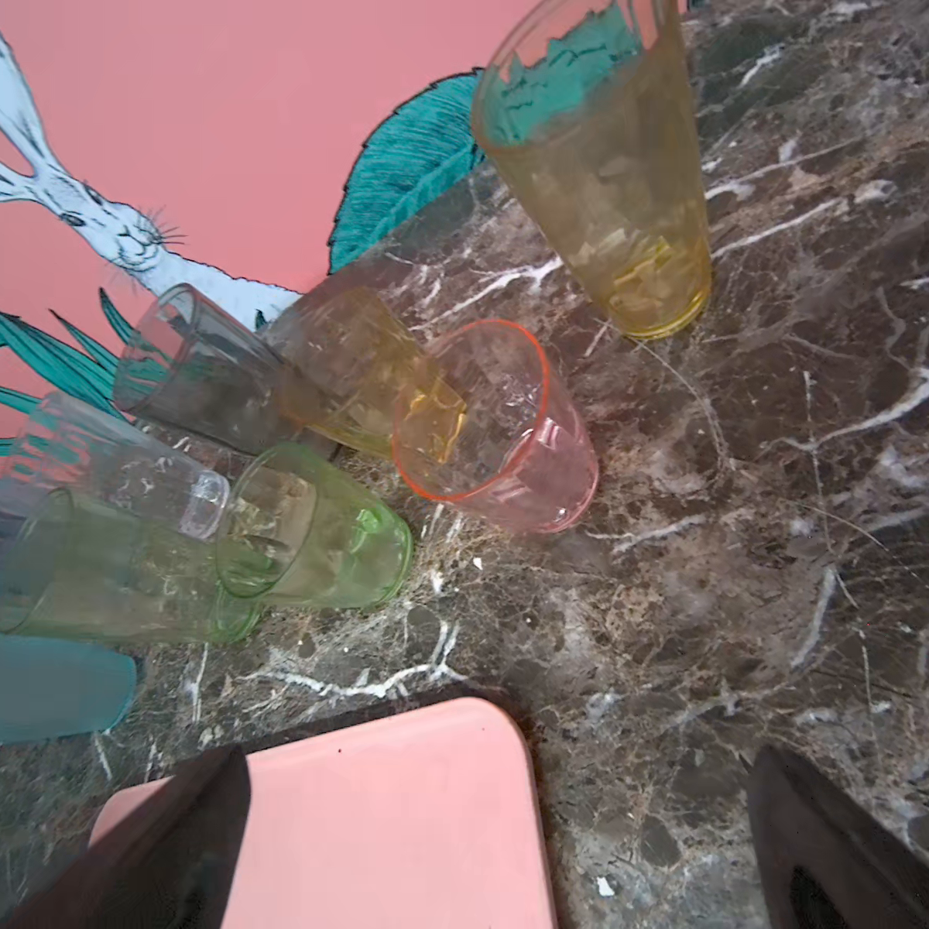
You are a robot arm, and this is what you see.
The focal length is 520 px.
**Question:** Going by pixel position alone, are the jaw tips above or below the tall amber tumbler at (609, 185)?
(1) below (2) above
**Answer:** 1

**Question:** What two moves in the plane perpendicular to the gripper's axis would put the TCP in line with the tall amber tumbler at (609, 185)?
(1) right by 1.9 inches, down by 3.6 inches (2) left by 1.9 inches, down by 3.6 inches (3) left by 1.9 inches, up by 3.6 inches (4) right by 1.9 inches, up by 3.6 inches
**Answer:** 4

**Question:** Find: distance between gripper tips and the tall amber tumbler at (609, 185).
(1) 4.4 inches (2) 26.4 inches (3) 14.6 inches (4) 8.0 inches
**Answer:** 4

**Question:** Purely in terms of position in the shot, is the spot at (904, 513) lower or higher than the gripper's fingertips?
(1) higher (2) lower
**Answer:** 1

